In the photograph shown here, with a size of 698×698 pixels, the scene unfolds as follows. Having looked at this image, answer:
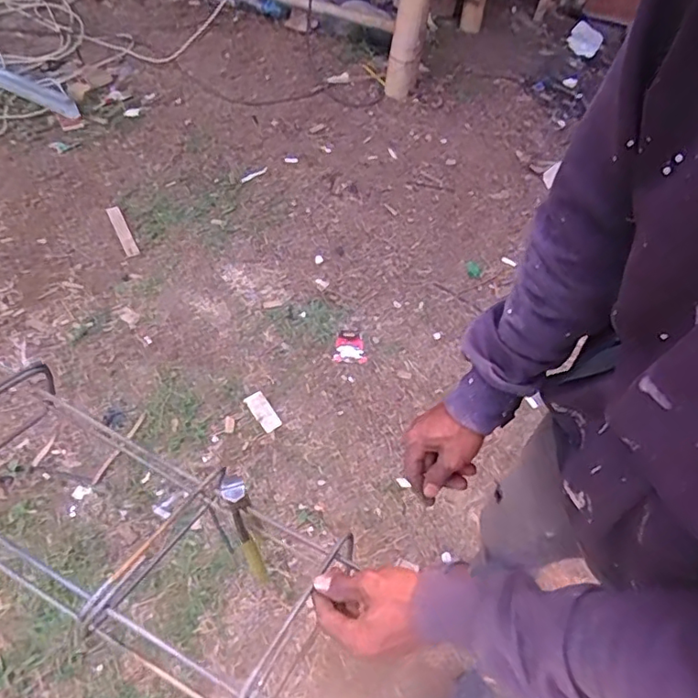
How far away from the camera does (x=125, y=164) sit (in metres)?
2.043

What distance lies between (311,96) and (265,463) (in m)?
1.679

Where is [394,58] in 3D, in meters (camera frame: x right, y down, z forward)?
(0.180, -1.154, 2.188)

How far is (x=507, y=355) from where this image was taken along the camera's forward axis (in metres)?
0.513

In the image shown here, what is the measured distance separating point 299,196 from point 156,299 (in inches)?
25.83

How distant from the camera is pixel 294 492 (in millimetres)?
1334

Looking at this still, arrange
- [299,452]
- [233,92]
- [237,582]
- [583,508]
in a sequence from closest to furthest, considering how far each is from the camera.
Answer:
[583,508] → [237,582] → [299,452] → [233,92]

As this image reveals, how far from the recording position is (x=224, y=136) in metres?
2.209

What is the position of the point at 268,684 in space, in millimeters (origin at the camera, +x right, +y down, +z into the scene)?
(-157, 656, 1078)

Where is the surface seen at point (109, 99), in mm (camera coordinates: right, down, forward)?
(-1027, -1070, 2365)

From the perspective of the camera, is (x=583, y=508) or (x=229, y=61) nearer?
(x=583, y=508)

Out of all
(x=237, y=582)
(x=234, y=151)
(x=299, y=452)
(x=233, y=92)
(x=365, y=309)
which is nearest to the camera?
(x=237, y=582)

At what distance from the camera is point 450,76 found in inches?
102.08

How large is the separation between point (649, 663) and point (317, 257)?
62.07 inches

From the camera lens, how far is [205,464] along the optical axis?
54.04 inches

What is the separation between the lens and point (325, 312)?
167.3 centimetres

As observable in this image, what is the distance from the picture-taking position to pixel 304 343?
5.221 feet

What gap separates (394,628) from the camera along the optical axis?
0.443 m

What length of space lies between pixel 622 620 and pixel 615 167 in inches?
11.75

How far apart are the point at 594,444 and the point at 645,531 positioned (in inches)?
3.21

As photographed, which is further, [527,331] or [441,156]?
[441,156]

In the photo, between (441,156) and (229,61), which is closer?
(441,156)

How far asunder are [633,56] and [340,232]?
1610 millimetres
